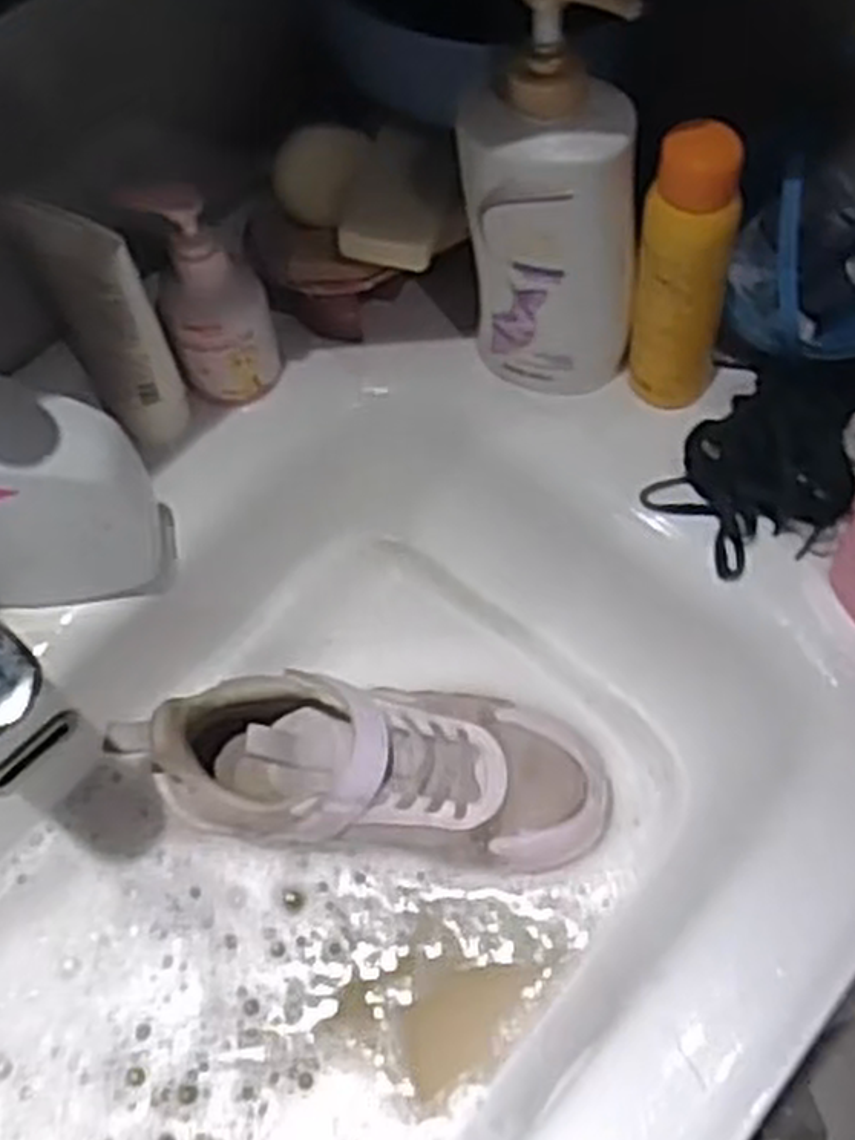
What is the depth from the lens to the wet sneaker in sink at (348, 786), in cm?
59.8
